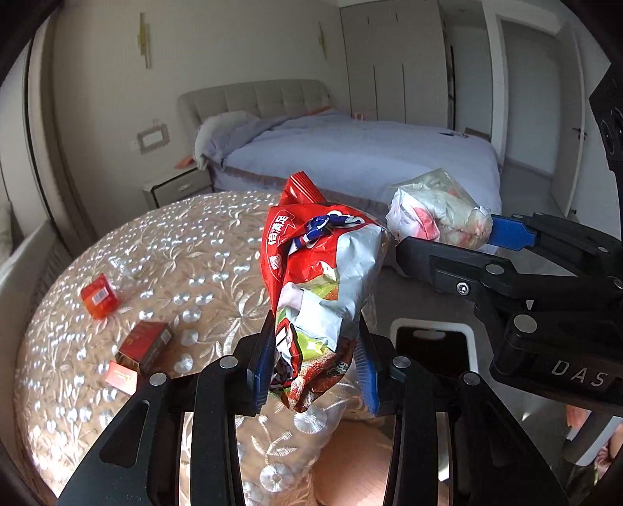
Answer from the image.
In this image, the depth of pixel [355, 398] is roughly 17.3 cm.
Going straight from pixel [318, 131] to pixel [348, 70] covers 231.8 cm.
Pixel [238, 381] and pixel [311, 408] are 11.8 cm apart.
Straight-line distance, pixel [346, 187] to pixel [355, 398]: 87.9 cm.
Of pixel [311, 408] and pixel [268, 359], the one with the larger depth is pixel [311, 408].
